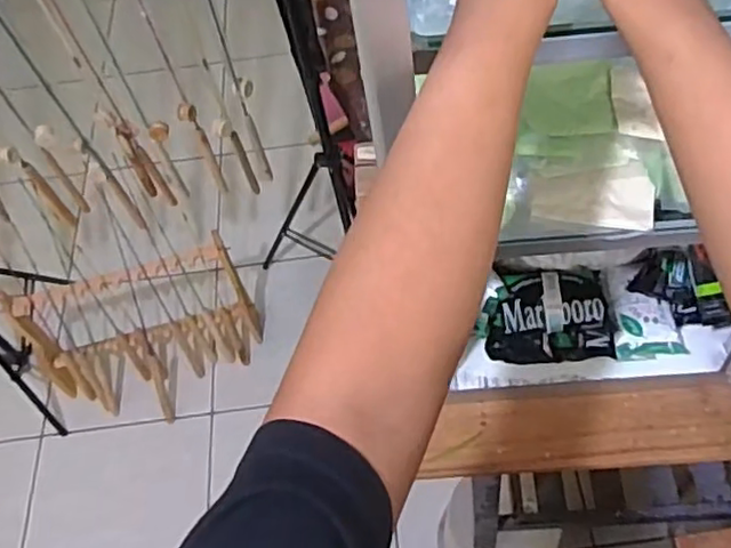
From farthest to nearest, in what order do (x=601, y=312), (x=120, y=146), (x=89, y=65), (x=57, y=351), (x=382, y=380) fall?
(x=57, y=351) > (x=120, y=146) > (x=89, y=65) > (x=601, y=312) > (x=382, y=380)

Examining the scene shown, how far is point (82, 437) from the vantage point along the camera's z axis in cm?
166.0

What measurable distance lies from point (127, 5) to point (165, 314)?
29.06 inches

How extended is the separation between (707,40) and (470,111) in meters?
0.125

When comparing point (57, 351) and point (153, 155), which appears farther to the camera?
point (57, 351)

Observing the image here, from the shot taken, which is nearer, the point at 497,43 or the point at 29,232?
the point at 497,43

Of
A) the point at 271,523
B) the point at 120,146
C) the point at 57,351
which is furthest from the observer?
the point at 57,351

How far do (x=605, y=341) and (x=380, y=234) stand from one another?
0.449 m

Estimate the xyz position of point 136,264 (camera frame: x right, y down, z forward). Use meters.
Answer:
(-0.462, -0.021, 1.495)

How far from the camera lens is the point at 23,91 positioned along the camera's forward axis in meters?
1.183

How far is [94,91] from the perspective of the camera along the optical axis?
1.193 meters

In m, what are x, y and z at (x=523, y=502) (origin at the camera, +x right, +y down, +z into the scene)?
(0.255, 0.367, 1.156)

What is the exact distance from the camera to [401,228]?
354 mm

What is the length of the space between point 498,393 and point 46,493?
1.225 meters

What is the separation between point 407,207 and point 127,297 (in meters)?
1.318

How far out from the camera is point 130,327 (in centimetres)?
161.2

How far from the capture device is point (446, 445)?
0.754 metres

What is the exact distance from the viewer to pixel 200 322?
163.6 centimetres

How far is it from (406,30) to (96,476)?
1523mm

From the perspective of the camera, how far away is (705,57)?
1.136 ft

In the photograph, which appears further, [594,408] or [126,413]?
[126,413]

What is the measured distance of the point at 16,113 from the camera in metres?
1.204

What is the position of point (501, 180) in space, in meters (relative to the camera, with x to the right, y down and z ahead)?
(0.073, -0.049, 0.377)
